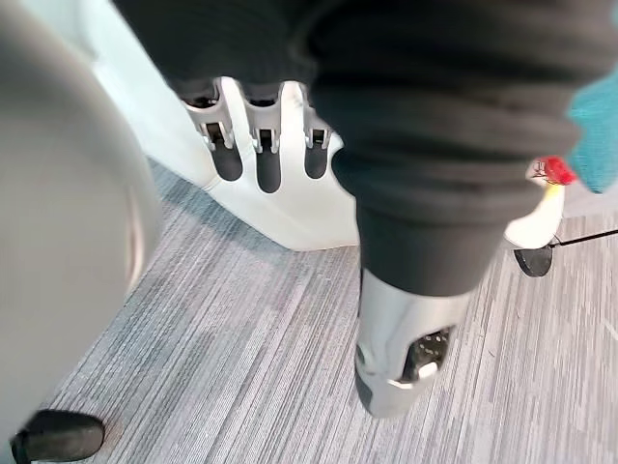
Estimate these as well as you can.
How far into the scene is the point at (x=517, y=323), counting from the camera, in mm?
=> 1172
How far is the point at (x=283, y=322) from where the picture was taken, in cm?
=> 67.6
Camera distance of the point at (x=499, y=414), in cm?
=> 103.4
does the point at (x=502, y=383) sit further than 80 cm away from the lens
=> yes
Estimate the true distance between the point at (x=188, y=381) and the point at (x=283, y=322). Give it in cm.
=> 21.9
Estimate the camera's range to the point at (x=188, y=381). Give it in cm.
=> 56.8
